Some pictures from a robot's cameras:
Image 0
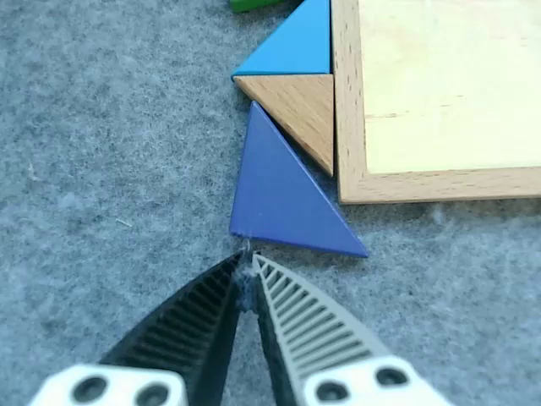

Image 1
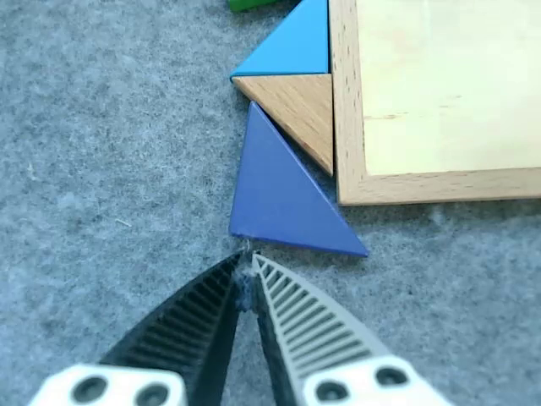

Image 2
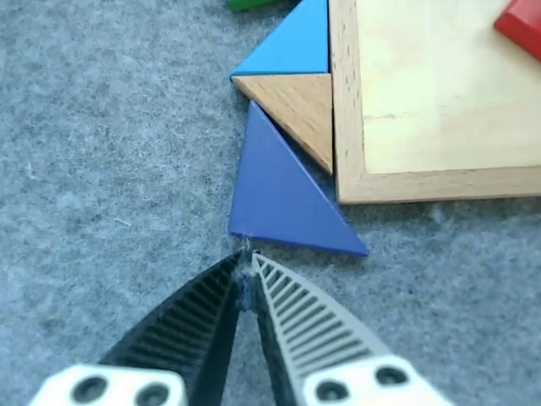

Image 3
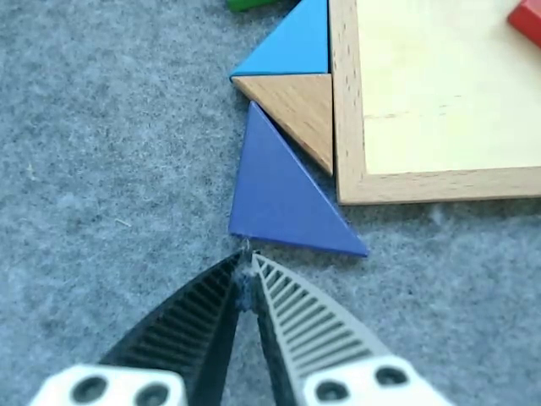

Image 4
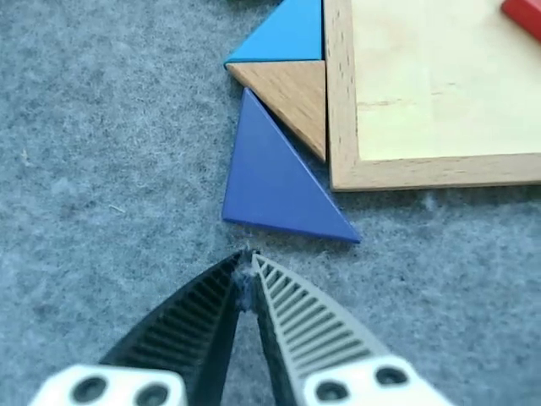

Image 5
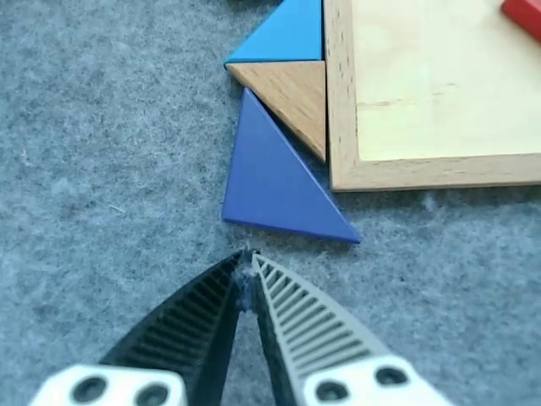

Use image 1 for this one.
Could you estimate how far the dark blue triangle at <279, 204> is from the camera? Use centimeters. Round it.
12 cm
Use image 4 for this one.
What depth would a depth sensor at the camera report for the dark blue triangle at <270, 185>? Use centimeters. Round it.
12 cm
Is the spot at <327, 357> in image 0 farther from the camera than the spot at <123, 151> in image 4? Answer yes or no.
no
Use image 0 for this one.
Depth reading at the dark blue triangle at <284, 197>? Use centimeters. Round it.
12 cm
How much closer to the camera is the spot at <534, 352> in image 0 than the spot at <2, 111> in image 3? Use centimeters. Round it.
2 cm
